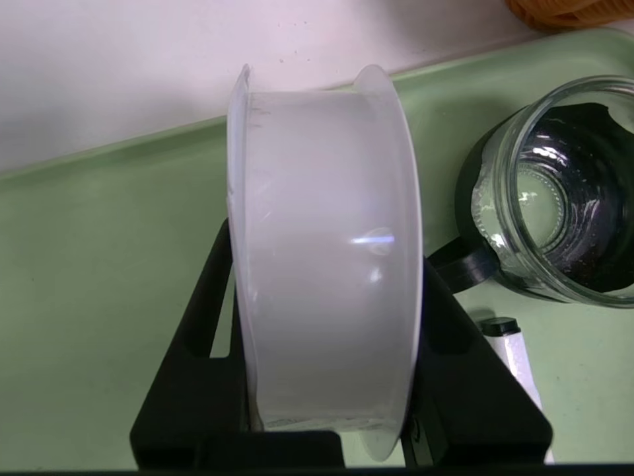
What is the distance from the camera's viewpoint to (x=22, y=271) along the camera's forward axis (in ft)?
0.544

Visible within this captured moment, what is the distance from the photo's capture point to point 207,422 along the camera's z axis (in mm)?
65

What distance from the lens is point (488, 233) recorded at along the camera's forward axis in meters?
0.156

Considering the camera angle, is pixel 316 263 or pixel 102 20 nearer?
pixel 316 263

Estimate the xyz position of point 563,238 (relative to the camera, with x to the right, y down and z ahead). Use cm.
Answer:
(10.4, 0.0, 19.1)

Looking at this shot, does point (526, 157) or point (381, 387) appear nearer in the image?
point (381, 387)

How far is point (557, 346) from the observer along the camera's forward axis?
0.644ft

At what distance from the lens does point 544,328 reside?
0.644 feet

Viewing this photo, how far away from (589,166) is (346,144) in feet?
0.461

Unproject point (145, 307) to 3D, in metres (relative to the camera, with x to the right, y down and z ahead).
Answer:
(-0.072, 0.029, 0.172)

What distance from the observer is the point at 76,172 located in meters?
0.170

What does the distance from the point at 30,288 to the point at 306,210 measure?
0.484 ft

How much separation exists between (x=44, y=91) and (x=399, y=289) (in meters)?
0.175

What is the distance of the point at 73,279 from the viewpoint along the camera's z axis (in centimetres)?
16.9

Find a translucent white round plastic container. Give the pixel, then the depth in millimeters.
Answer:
(327, 251), 80 millimeters

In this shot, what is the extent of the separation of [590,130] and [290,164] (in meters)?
0.144

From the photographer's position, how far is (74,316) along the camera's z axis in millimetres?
168

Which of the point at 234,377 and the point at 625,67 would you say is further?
the point at 625,67
